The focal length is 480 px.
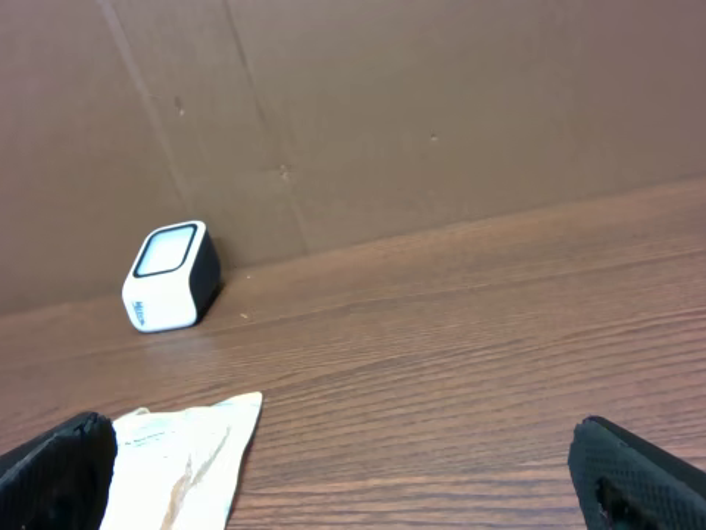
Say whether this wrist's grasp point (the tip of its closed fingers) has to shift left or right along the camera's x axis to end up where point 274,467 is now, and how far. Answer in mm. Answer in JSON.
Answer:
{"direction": "left", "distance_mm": 54}

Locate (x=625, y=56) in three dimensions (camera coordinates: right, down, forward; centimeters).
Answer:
(29.4, -22.4, 51.2)

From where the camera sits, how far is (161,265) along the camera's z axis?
56.2cm

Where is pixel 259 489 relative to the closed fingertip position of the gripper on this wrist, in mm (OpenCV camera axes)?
(-61, 116, 224)

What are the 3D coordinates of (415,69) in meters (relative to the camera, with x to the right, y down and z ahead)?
(0.071, -0.221, 0.540)

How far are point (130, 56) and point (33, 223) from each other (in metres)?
0.31

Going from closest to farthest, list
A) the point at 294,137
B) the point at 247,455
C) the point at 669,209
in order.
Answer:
1. the point at 247,455
2. the point at 669,209
3. the point at 294,137

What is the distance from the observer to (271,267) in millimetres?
648

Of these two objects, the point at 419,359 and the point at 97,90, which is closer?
the point at 419,359

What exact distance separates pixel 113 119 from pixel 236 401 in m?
0.42

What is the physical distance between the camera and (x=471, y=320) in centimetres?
42.6

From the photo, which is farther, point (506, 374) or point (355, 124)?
point (355, 124)

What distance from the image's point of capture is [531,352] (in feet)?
1.21

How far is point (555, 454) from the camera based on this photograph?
0.29 metres

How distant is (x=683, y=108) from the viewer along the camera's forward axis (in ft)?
1.74

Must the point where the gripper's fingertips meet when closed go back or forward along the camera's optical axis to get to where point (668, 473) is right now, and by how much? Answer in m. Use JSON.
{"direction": "back", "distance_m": 0.026}

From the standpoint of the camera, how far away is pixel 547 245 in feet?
1.67

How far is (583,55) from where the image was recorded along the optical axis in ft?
1.69

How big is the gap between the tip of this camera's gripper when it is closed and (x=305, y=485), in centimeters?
24.6

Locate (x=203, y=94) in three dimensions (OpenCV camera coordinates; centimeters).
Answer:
(-18.2, -20.7, 57.6)

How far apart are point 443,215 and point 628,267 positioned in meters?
0.23

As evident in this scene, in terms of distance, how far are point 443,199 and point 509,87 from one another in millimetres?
149

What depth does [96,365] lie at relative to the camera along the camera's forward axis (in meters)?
0.53

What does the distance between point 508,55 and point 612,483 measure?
53.2 cm

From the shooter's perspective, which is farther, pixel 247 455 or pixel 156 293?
pixel 156 293

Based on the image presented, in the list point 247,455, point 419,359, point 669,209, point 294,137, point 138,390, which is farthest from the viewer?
point 294,137

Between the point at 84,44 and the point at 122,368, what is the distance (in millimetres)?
389
